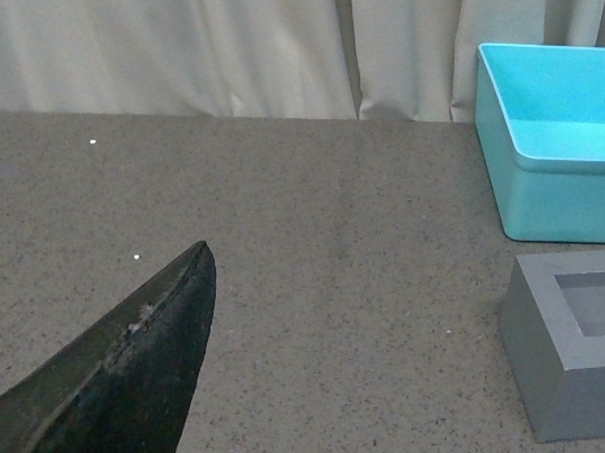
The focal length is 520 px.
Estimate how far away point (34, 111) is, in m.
0.668
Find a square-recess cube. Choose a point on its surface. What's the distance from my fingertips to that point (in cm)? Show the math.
Where the fingertips would meet: pixel (430, 253), depth ≈ 10.2 cm
Square-recess cube: pixel (595, 362), depth ≈ 29.3 cm
Forward = object depth - fingertip depth = 29.3 - 10.2 = 19.1 cm
Right of the fingertips ≈ 11.2 cm
Down from the fingertips ≈ 9.6 cm
Distance = √(forward² + right² + down²) = √(19.1² + 11.2² + 9.6²) = 24.1 cm
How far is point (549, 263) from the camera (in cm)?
35.5
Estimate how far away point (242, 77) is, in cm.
64.3
